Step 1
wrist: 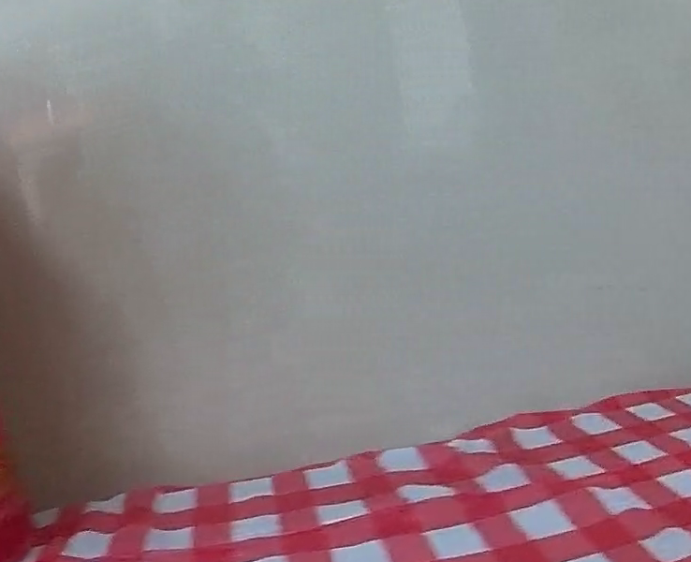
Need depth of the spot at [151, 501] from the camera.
Approximately 46.0 cm.
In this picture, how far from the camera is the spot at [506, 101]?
Approximately 53.3 cm.
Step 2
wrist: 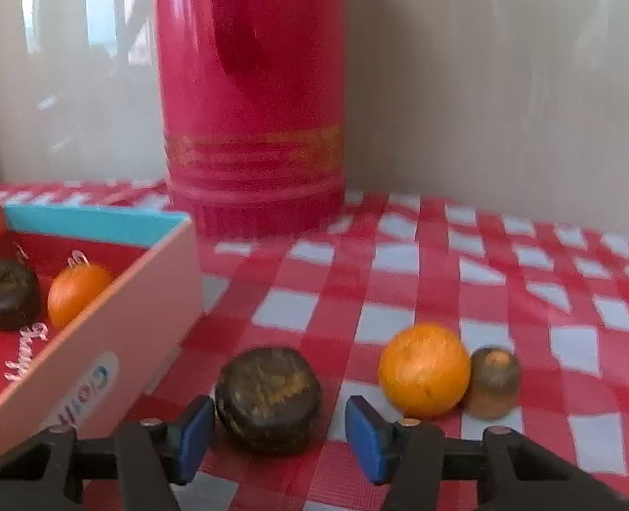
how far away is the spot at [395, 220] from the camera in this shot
Approximately 32.3 cm.
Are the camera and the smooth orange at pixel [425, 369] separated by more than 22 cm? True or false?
False.
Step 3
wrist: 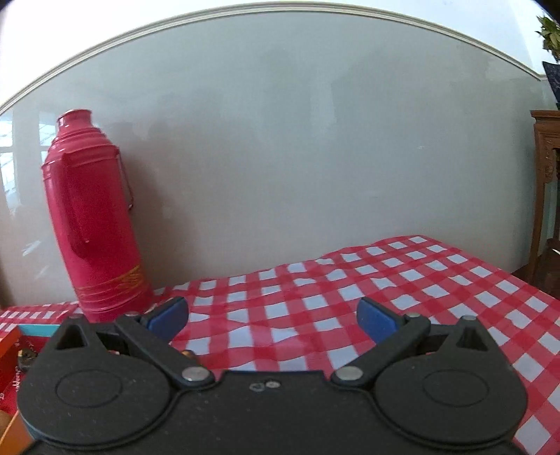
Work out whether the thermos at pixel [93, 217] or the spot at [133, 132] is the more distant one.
The spot at [133, 132].
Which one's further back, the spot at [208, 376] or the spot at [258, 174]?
The spot at [258, 174].
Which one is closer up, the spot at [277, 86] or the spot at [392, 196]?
The spot at [277, 86].
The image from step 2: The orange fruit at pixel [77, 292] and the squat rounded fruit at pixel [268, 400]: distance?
Approximately 11.3 cm.
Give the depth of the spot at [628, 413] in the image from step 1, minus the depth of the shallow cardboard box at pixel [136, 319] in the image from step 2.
37.1 cm.
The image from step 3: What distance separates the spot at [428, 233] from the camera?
Approximately 54.6 cm.
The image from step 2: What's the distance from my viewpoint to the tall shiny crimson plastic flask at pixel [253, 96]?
Approximately 25.0 cm.
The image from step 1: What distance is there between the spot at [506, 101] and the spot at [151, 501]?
Approximately 40.5 cm.
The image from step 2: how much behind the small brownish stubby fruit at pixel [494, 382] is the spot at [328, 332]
Approximately 5.7 cm.
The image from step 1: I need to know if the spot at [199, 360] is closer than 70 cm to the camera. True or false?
True.
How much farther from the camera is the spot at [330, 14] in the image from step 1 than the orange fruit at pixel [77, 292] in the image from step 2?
32.2 cm.
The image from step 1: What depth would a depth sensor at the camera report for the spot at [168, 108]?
Approximately 48.6 cm.
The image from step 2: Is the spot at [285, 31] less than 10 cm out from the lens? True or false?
False.
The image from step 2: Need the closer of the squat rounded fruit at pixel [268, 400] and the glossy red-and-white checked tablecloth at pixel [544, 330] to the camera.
The squat rounded fruit.
